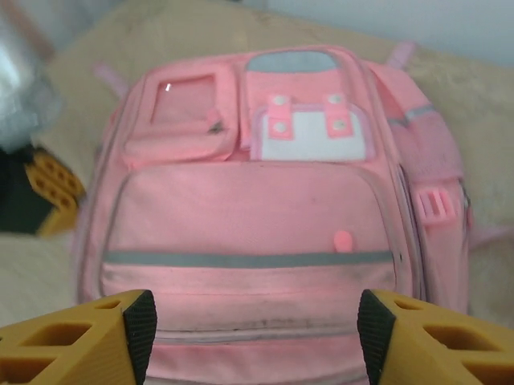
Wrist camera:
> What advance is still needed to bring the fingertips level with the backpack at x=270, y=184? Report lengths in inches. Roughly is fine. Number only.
8
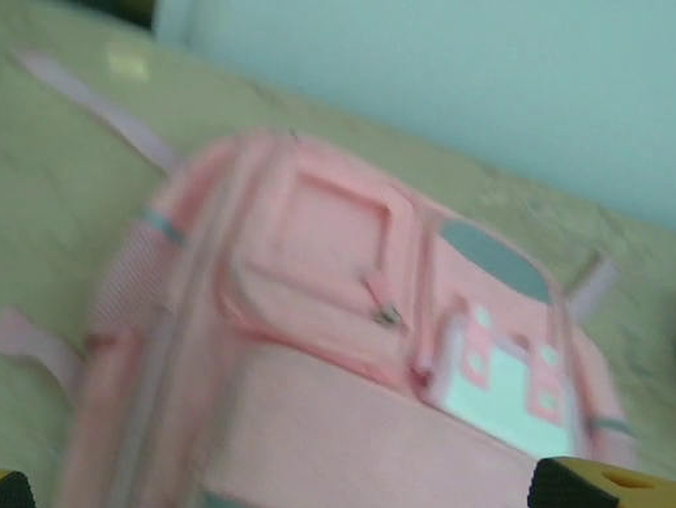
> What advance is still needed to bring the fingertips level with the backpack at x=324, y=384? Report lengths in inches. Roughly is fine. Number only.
6
